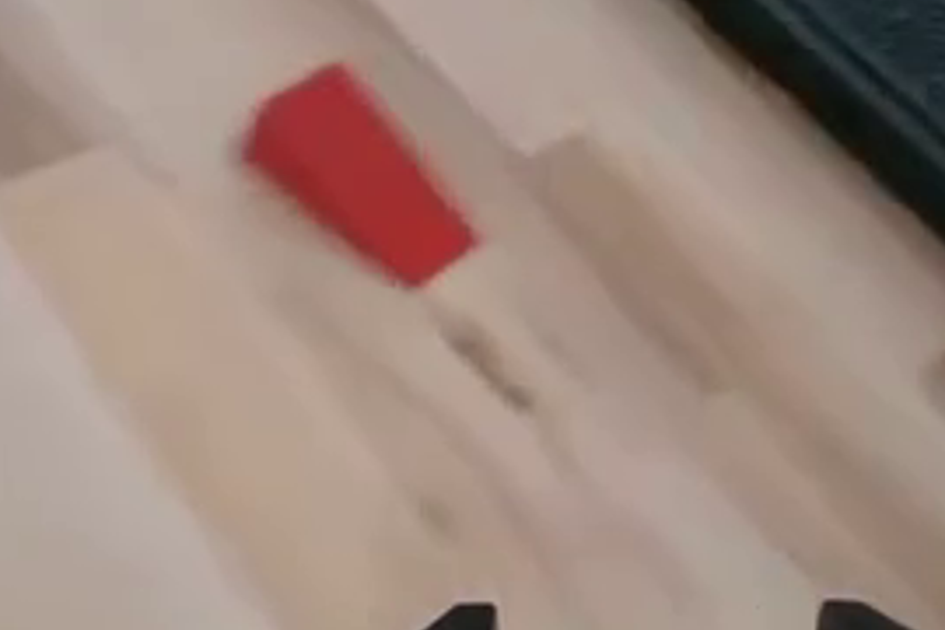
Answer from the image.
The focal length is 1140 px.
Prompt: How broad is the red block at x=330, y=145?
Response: about 3.0cm

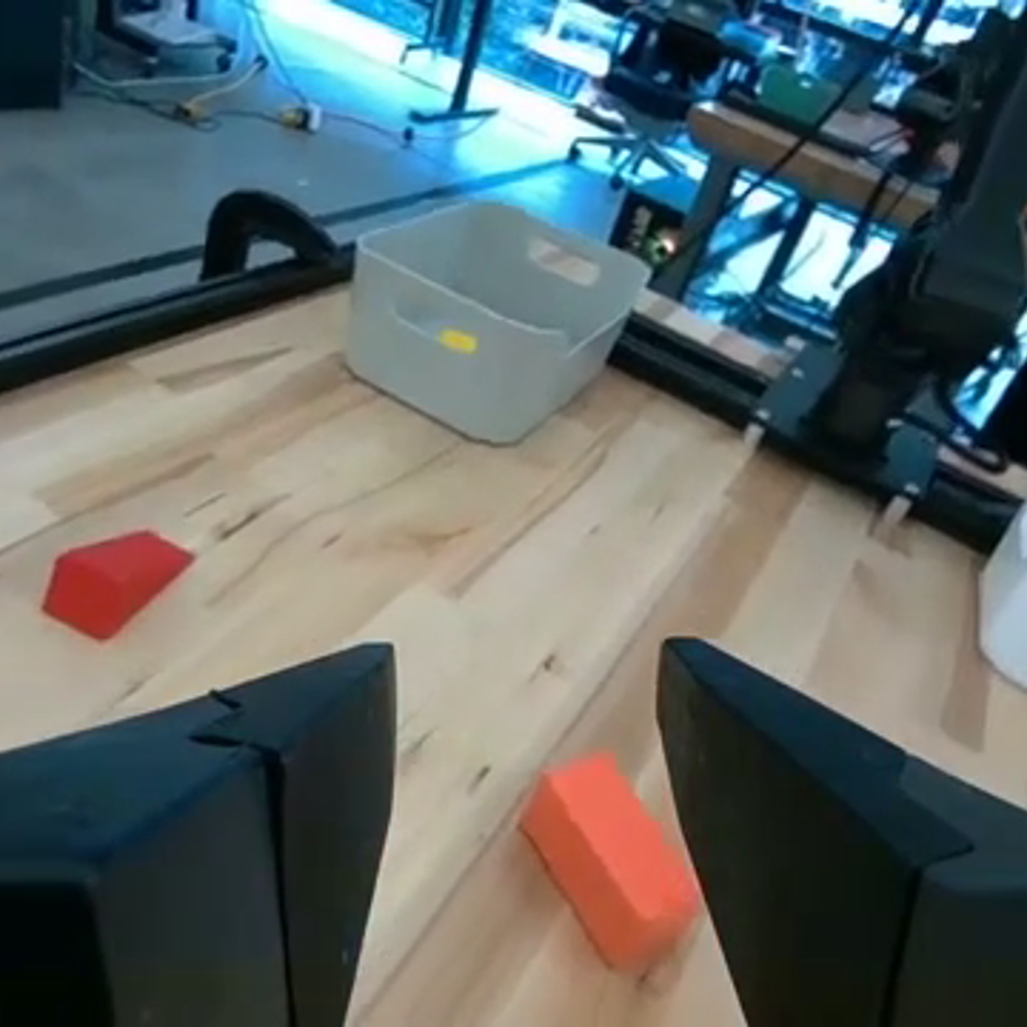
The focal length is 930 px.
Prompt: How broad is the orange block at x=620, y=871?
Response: about 4.0cm

